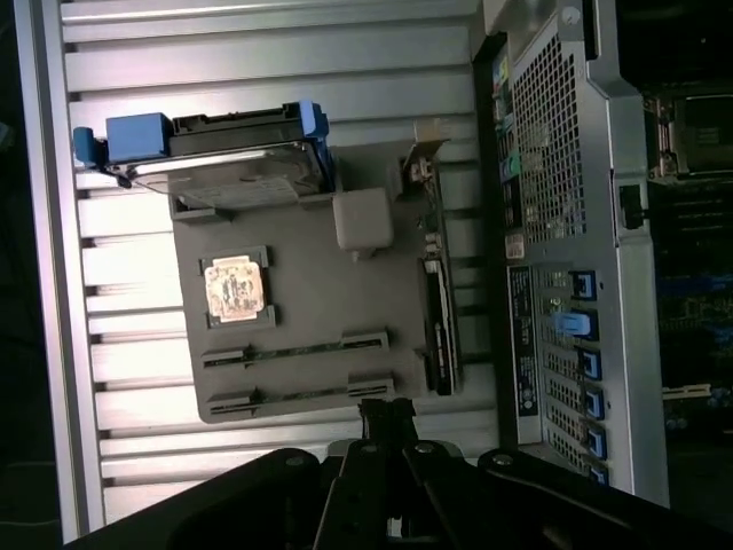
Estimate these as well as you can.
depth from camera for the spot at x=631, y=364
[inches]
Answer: around 8.0 in
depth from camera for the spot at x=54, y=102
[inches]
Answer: around 14.4 in
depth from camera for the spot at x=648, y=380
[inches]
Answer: around 8.0 in
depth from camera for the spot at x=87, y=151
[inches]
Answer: around 8.0 in
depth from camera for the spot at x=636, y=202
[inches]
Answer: around 8.0 in
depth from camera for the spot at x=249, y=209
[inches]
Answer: around 14.2 in
